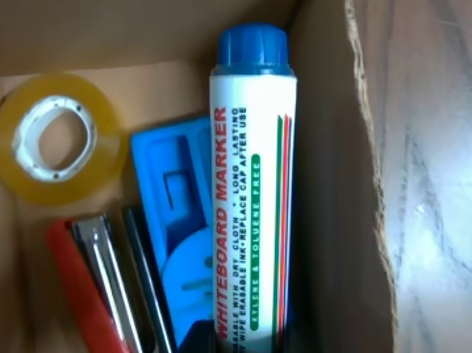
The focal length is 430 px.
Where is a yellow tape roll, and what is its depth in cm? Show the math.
Position in the image: (53, 95)
Endpoints: (24, 82), (84, 196)
Size in the image = √((84 - 24)² + (196 - 82)²) = 129 px
True size ≈ 5.4 cm
Distance = focal length × true size / size in the image = 430 × 5.4 / 129 = 18.0 cm
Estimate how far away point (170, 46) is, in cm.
17.5
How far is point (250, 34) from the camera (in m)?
0.07
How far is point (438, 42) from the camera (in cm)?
20.7
